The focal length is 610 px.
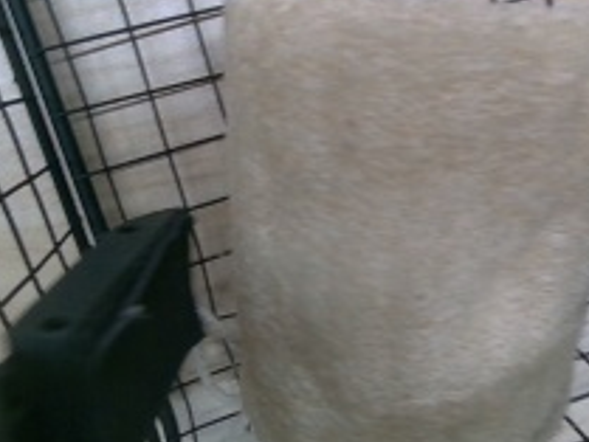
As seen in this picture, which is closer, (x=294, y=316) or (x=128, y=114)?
(x=294, y=316)

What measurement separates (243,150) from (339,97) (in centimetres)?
1.4

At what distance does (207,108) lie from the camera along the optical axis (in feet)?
0.43

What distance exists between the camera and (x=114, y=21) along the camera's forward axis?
0.414 ft

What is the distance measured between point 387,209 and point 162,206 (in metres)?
0.07

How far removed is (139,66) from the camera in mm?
129

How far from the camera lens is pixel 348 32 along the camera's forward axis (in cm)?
7.2

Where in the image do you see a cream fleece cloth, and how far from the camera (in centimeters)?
[415, 249], 7.8 centimeters

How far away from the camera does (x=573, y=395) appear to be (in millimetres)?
157

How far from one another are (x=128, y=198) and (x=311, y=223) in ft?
0.24

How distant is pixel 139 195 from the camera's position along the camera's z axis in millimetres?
136

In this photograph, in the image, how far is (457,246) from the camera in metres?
0.08

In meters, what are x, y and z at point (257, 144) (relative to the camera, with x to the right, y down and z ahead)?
(-0.004, -0.009, 0.071)

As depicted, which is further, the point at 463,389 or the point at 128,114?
the point at 128,114

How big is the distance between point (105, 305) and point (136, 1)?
2.99 inches

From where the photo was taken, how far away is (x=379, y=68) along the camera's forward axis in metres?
0.07

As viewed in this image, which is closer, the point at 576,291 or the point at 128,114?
the point at 576,291

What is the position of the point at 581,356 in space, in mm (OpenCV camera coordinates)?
(75, 35, 154)
